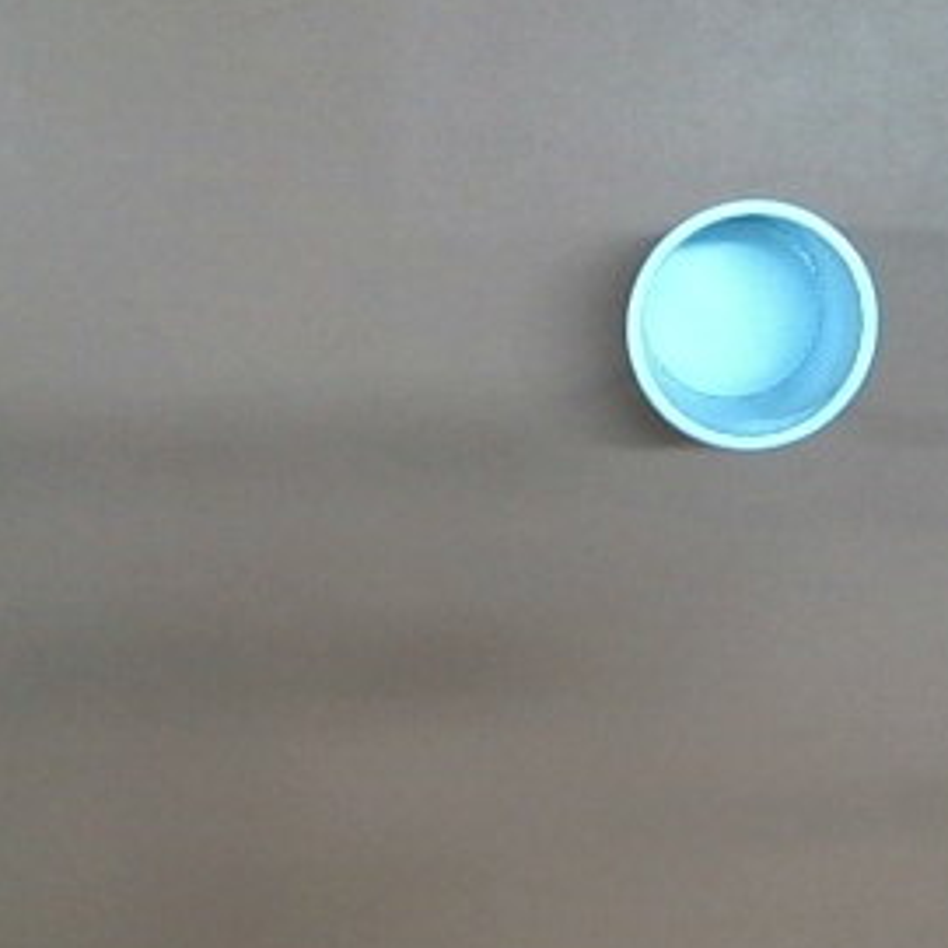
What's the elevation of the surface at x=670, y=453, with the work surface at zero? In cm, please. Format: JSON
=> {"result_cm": 0.0}
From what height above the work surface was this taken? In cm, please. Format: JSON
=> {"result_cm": 59.4}
